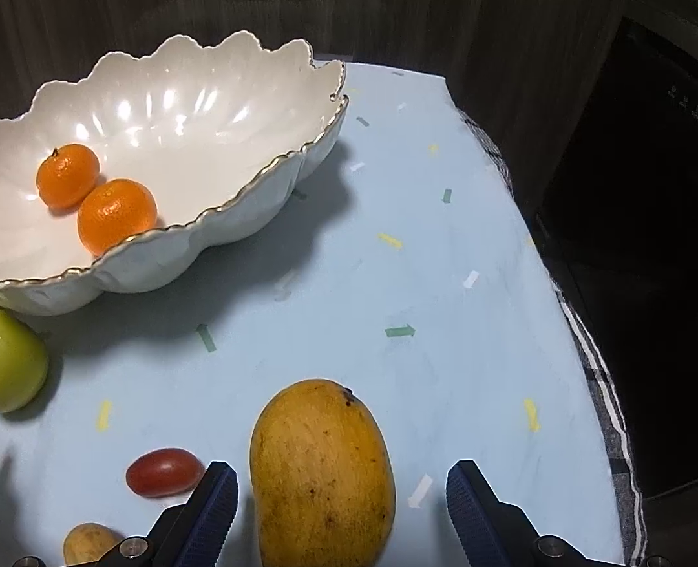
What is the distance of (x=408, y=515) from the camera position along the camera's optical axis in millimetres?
130

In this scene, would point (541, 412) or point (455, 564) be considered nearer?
point (455, 564)

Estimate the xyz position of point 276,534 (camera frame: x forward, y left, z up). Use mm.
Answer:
(102, 22, -75)

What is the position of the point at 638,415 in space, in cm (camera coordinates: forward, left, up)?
(45.9, -44.0, -17.2)

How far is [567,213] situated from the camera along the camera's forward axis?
2.229ft

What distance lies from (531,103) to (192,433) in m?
0.731

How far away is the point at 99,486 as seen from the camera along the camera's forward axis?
0.407 ft

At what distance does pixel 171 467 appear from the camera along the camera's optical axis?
0.124m

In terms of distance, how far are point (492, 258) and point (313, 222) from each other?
10.3 cm

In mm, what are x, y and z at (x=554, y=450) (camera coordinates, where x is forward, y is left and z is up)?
(147, -92, -69)

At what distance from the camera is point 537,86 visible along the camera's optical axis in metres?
0.589

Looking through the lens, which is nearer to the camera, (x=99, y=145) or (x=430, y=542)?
(x=430, y=542)

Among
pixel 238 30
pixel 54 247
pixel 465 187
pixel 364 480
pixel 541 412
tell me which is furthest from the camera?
pixel 238 30

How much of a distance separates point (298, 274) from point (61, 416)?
5.40 inches

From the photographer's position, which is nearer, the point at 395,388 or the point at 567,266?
the point at 395,388

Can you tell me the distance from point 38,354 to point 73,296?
1.41 inches

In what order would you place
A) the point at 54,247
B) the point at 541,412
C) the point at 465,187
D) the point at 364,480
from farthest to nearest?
the point at 465,187
the point at 54,247
the point at 541,412
the point at 364,480

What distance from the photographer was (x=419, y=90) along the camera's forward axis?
352 millimetres

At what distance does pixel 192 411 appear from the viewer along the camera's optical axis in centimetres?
15.1

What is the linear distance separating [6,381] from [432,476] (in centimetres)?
18.7

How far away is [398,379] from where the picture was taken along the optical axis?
16.8cm

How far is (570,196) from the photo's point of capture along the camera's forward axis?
659 millimetres

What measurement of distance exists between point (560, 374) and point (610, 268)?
55.0 centimetres
